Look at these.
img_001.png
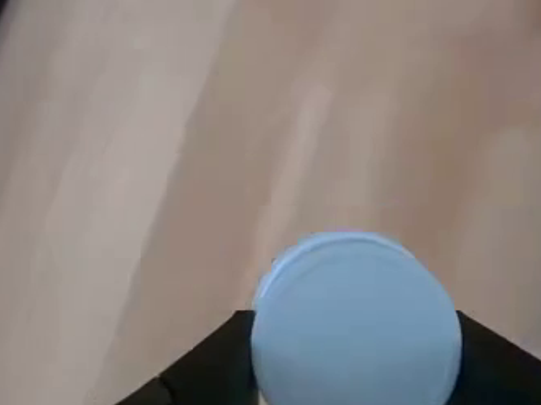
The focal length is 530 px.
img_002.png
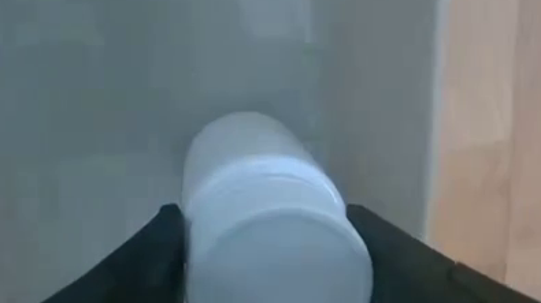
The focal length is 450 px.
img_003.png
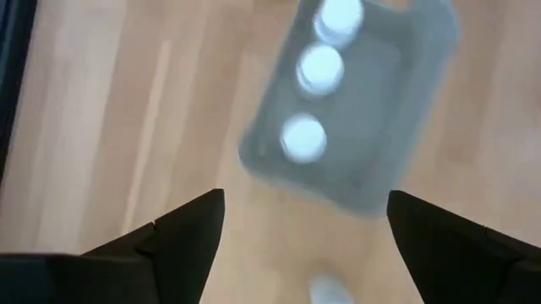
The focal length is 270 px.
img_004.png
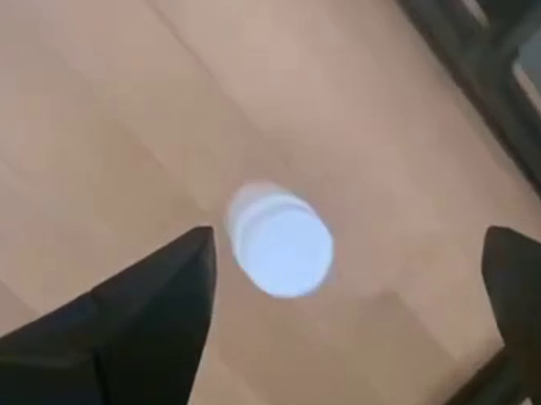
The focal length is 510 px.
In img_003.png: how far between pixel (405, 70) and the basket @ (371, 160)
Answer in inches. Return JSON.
{"estimate_in": 4.3}
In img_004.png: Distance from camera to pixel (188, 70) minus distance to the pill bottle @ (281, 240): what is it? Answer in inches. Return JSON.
{"estimate_in": 1.6}
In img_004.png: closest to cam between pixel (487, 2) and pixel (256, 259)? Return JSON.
{"estimate": "pixel (256, 259)"}
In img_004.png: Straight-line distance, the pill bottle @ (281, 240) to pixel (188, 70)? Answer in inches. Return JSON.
{"estimate_in": 4.1}
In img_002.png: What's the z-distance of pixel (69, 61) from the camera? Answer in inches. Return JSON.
{"estimate_in": 5.7}
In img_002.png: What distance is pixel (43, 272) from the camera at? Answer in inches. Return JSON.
{"estimate_in": 6.5}
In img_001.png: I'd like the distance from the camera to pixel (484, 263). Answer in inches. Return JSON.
{"estimate_in": 9.9}
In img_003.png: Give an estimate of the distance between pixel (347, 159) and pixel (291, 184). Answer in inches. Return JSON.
{"estimate_in": 2.7}
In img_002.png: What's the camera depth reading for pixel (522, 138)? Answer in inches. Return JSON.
{"estimate_in": 7.6}
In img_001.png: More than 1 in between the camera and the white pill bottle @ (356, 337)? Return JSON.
{"estimate": true}
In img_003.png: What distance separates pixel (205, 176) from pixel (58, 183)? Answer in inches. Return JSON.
{"estimate_in": 6.7}
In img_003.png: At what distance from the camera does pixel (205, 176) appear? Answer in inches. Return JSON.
{"estimate_in": 12.3}
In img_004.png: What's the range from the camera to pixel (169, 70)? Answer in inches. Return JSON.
{"estimate_in": 10.1}
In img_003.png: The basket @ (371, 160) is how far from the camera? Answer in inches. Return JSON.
{"estimate_in": 12.2}
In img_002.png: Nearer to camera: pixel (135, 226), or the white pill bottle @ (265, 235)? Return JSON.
{"estimate": "white pill bottle @ (265, 235)"}
